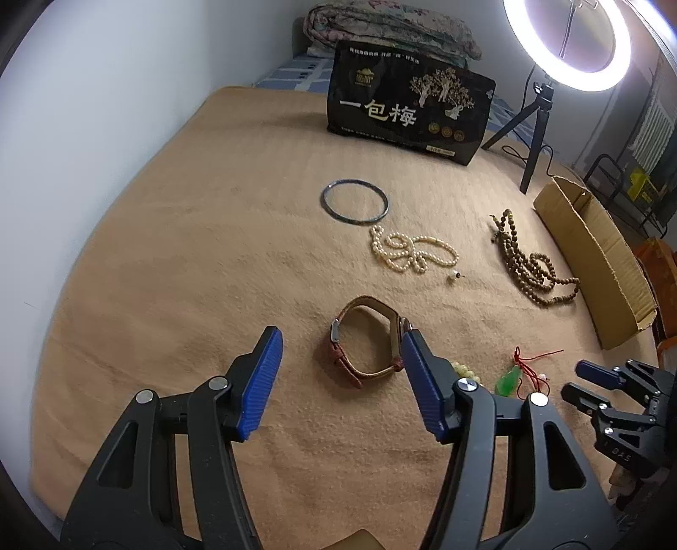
(1) Identify whichever of the point at <401, 392> and the point at <540, 118> lies farther from the camera.
Solution: The point at <540, 118>.
(2) From the point at <540, 118>, how far is the point at <401, 392> in centimeters? Round it. Don't use digits.
Solution: Forty-six centimetres.
(3) From the camera, how far is the point at <347, 128> in centimeters? Round it. Don't use digits.
Solution: Thirty-five centimetres.
(4) Give the depth of the point at <189, 329> relative to the camera. (Unit: centimeters) Round it. Don't use digits.
Solution: Seventeen centimetres.
(5) Which one is farther, camera-wise: the point at <308, 135> or the point at <548, 335>?
Solution: The point at <308, 135>.
(6) Measure the straight-line distance from the point at <466, 303> to the point at <347, 128>. (Unit: centimeters) Round it. Don't use digits.
Solution: Twenty-nine centimetres.
(7) The point at <548, 335> to the point at <308, 135>, how far in centimeters? Round it. Don't use digits.
Solution: Forty centimetres.
